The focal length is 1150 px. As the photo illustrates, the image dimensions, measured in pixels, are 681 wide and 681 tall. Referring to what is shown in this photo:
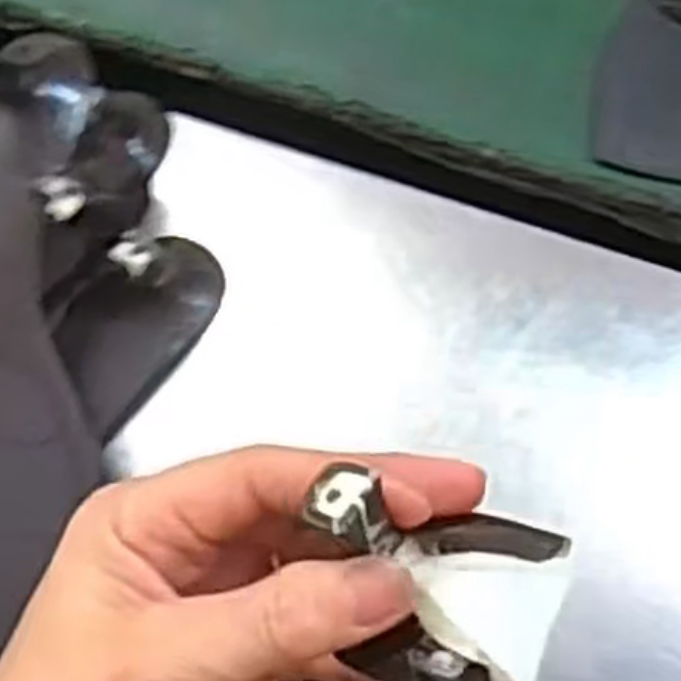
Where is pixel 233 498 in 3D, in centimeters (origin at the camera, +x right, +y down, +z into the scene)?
(-2.6, 3.9, 29.1)

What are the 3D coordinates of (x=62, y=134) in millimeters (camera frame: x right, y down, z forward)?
(-101, -76, 433)

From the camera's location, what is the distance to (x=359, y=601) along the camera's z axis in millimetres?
269

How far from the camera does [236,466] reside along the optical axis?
0.291m

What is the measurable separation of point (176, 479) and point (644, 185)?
291mm

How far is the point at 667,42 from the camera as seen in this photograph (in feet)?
1.714

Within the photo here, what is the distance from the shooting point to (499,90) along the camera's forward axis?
0.529 meters

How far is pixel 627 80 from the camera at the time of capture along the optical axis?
0.520 metres

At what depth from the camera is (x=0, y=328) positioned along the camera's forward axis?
0.432m

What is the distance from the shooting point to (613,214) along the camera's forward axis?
0.498 metres

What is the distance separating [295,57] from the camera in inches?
21.32

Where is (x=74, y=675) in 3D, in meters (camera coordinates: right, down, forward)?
(-0.060, 0.076, 0.276)

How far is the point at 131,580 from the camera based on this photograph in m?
0.292
